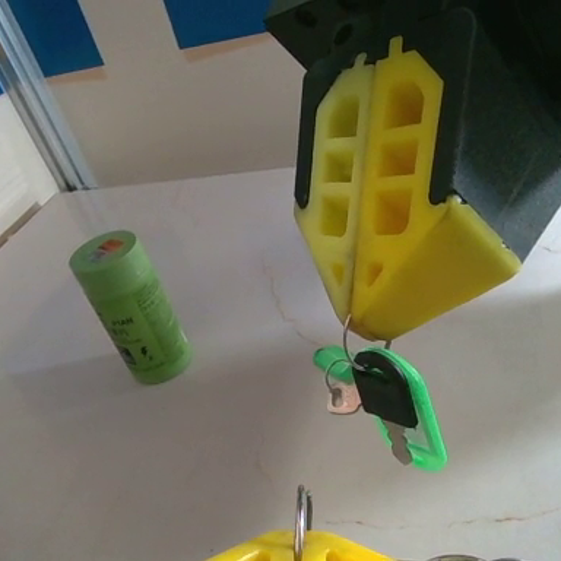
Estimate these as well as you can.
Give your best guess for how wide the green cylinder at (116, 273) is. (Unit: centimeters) Around 4.9 centimeters
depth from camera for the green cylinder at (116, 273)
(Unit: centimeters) Around 37.4 centimeters
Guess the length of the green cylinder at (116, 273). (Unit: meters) Around 0.114 meters
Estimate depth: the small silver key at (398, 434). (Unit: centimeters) Around 16.0 centimeters
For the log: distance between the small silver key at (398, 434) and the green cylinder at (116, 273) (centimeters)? Around 26.8 centimeters
